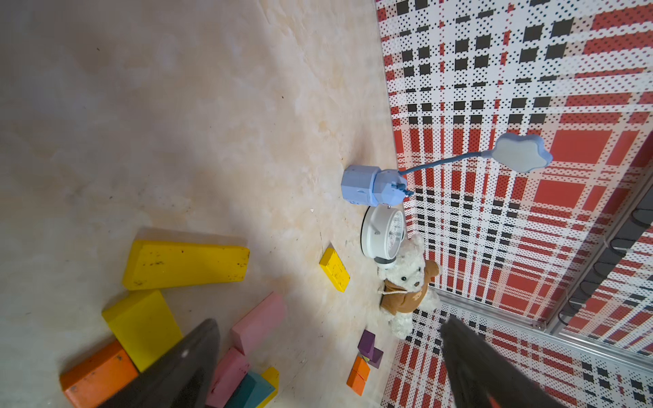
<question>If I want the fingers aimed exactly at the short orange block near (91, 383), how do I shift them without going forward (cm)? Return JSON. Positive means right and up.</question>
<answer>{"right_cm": -14.7, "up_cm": -6.9}</answer>
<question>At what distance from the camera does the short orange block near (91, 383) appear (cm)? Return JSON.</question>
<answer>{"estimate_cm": 14.1}</answer>
